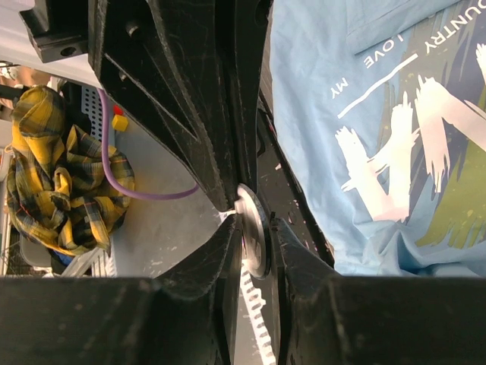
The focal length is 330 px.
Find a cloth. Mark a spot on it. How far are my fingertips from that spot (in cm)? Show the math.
Where the fingertips would meet: pixel (255, 220), depth ≈ 14.9 cm
Cloth: pixel (67, 207), depth ≈ 62.1 cm
Ahead = object depth - fingertip depth = 62.1 - 14.9 = 47.2 cm
Right of the fingertips ≈ -36.9 cm
Down from the fingertips ≈ 2.8 cm
Total distance = sqrt(ahead^2 + right^2 + down^2) = sqrt(47.2^2 + (-36.9)^2 + 2.8^2) = 60.0 cm
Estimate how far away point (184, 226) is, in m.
0.536
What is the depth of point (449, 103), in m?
0.285
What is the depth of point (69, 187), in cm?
62.3
